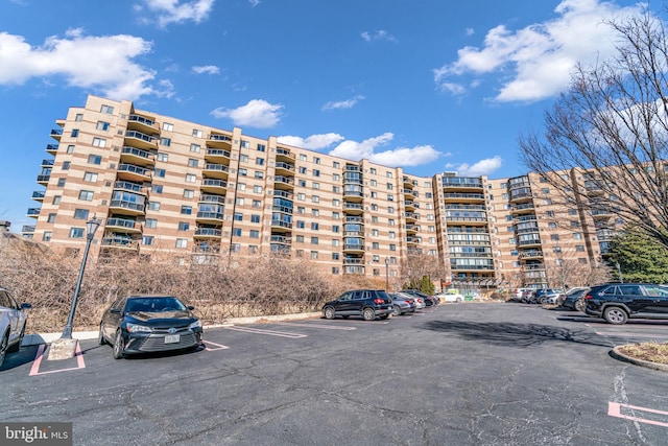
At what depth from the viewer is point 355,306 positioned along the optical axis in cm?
1617

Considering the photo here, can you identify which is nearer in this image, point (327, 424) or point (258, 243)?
point (327, 424)

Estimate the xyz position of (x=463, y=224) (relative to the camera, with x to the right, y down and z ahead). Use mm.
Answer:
(29928, 240, 64125)

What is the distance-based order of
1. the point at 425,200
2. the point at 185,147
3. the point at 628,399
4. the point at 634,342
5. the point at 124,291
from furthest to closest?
the point at 425,200
the point at 185,147
the point at 124,291
the point at 634,342
the point at 628,399

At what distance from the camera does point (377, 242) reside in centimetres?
5422

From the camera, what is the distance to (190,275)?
14.9 meters

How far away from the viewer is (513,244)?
6309 centimetres

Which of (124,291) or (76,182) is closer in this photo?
(124,291)

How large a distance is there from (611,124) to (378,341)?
859 cm

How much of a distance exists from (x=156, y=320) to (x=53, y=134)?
149 ft

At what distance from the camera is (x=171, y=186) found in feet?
131

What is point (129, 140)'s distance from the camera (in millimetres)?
38219

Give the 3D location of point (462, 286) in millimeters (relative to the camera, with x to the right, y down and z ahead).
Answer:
(27575, 13620, 59562)

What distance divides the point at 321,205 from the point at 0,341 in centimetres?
4638

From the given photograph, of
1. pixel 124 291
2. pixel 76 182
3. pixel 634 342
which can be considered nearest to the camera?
pixel 634 342

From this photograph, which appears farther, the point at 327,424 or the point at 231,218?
the point at 231,218

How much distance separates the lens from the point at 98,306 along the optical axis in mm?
12398

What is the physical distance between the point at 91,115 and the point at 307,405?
48.5 metres

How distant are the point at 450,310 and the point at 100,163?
44437mm

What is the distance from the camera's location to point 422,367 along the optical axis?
5922 millimetres

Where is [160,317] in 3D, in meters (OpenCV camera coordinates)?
(-4.59, 2.48, 7.35)

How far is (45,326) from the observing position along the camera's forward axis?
1103 cm

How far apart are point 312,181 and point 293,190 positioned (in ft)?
15.0
